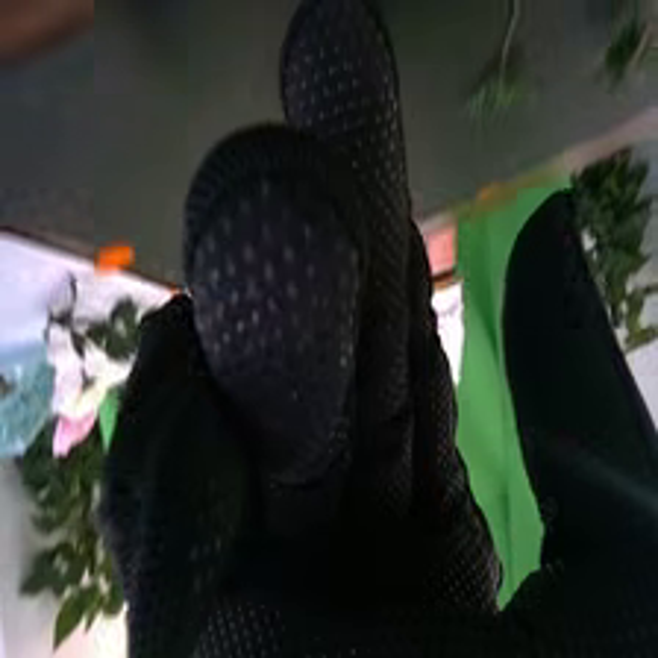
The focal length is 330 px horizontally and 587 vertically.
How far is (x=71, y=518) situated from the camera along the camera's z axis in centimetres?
244.6

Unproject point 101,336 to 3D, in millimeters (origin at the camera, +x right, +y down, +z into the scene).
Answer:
(-154, 4, 220)

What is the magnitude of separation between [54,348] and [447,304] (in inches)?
32.75

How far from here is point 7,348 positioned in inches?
7.62

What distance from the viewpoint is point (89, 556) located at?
96.39 inches

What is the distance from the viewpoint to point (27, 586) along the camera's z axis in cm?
220.1

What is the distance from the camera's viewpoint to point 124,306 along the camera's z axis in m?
0.205

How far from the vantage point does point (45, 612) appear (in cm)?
222.5

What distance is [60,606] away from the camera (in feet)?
7.508

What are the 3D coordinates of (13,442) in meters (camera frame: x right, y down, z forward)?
(-0.194, 0.039, 0.201)

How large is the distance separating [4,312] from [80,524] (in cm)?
301.1

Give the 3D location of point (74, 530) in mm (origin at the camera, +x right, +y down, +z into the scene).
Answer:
(-1915, 851, 2445)

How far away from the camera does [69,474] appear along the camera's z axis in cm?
249.1

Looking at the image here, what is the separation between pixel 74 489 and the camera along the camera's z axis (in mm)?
2495
